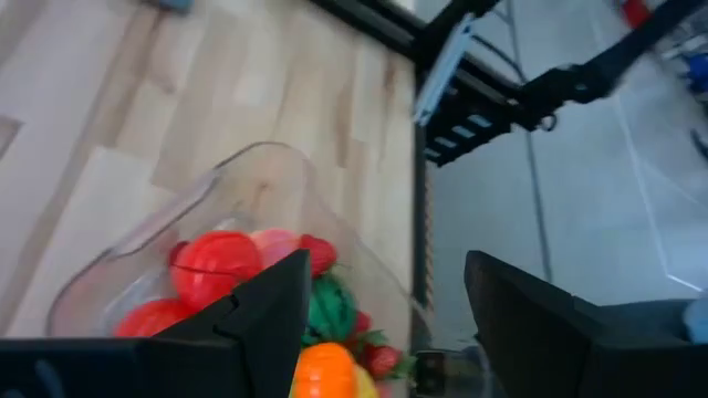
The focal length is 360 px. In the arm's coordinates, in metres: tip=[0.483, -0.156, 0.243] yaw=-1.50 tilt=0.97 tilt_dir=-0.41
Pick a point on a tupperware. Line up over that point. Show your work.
Tupperware: pixel (260, 176)
Spot straight below the gripper: (209, 337)
Gap right in the image ≈ 0.018 m
Gap up in the image ≈ 0.147 m
Image right, in the arm's axes = (cos(yaw), sin(yaw)) = (cos(-1.50), sin(-1.50)) = (0.071, -0.997)
Image up, in the arm's axes = (-sin(yaw), cos(yaw)) = (0.997, 0.071)
Move = gap right × image right + gap up × image up = 0.018 × (0.071, -0.997) + 0.147 × (0.997, 0.071) = (0.148, -0.008) m
Goal = tip + move = (0.483, -0.156) + (0.148, -0.008) = (0.631, -0.164) m
Distance to move = √(0.148² + (-0.008)²) = 0.148 m
Lined up already (within 0.02 m)? 0.148 ≥ 0.02, so no
